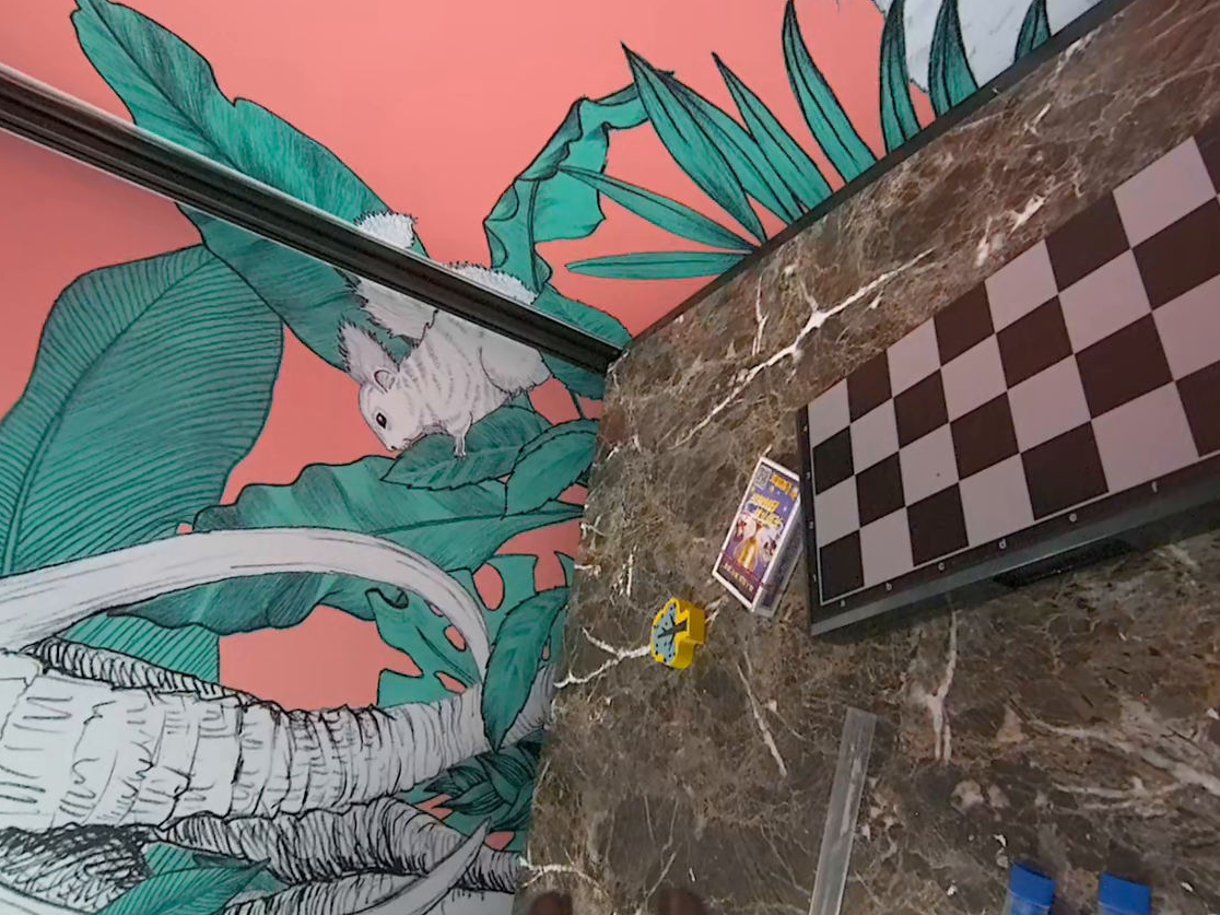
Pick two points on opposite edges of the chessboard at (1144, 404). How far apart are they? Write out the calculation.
Real size ~ 14.3 cm
Edge pixels: (1079, 209), (1187, 532)
Size in pixels = sqrt((1187 - 1079)**2 + (532 - 209)**2) = 341 px
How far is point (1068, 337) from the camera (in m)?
0.323
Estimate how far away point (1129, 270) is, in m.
0.306
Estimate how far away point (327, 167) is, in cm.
69.0
